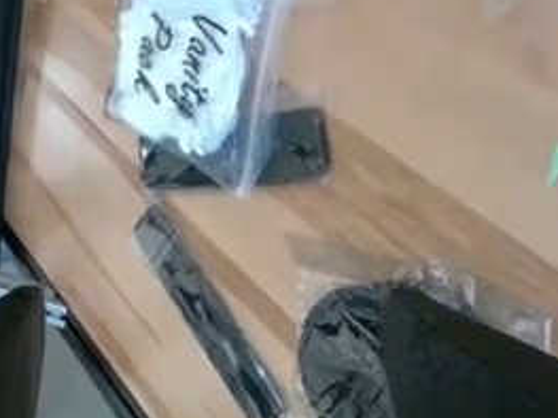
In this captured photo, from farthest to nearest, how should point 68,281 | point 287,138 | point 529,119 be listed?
point 68,281
point 287,138
point 529,119

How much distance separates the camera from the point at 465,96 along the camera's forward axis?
225mm

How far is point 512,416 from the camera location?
0.261 ft

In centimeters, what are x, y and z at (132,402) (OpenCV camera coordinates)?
(-9.0, 11.9, 41.8)

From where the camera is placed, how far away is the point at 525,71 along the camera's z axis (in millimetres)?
212

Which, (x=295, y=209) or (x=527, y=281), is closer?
(x=527, y=281)

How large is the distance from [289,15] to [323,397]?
0.151 metres

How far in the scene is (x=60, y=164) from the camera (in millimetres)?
428

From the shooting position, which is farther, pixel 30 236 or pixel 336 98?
pixel 30 236

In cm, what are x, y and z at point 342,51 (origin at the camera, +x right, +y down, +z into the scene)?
(2.2, -5.6, 25.4)

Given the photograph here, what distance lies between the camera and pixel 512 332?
0.755 ft

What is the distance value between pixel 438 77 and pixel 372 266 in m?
0.073

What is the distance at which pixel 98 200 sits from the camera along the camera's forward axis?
1.320 feet

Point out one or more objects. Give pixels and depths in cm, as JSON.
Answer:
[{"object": "slim silvery tube", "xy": [211, 323], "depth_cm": 34.0}]

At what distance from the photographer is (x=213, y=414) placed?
1.171ft

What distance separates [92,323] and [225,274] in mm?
151

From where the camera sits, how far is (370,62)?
24.8 centimetres
